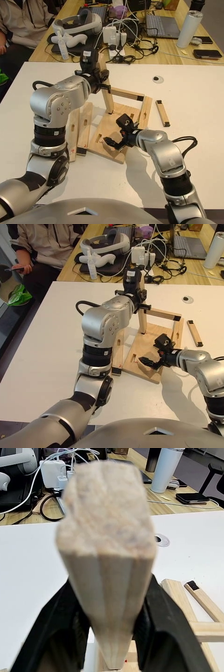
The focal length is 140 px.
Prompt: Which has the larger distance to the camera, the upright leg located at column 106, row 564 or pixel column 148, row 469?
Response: Pixel column 148, row 469 is the farther one.

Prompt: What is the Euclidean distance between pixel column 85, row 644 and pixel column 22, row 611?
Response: 22.0 cm

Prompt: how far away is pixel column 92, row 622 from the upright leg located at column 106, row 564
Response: Estimated: 3.5 cm.

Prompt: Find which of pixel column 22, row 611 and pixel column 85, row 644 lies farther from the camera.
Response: That would be pixel column 22, row 611.

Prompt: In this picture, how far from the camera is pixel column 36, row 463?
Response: I'd estimate 48.9 cm.

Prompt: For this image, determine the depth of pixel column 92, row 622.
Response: Close to 6.6 cm.

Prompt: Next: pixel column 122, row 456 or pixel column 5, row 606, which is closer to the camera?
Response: Pixel column 5, row 606, by the look of it.

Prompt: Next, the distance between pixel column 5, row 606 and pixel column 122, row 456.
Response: Somewhere around 103.1 cm.

